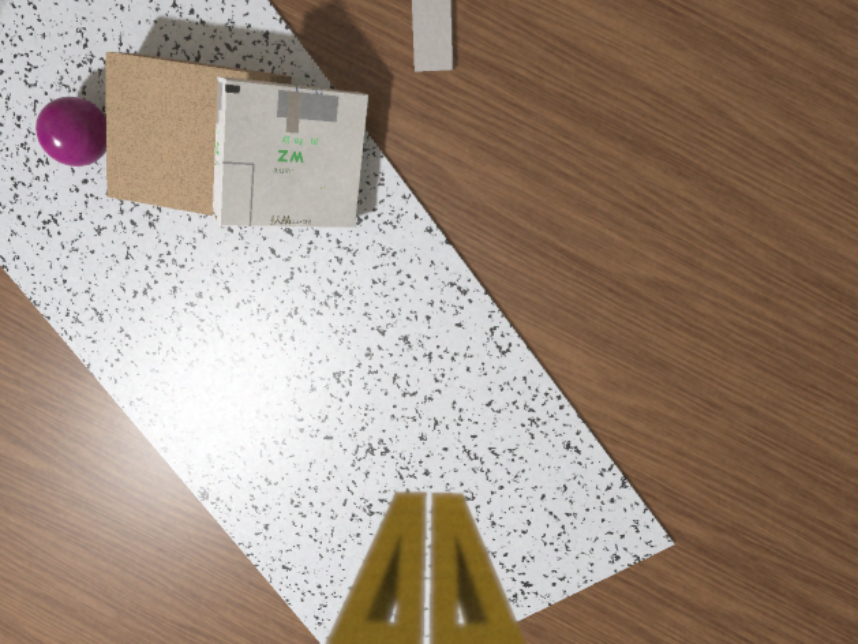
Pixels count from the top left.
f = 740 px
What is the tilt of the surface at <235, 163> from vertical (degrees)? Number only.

52

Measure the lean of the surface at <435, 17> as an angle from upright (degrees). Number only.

90

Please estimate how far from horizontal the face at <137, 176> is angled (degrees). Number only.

0

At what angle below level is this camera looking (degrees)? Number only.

69

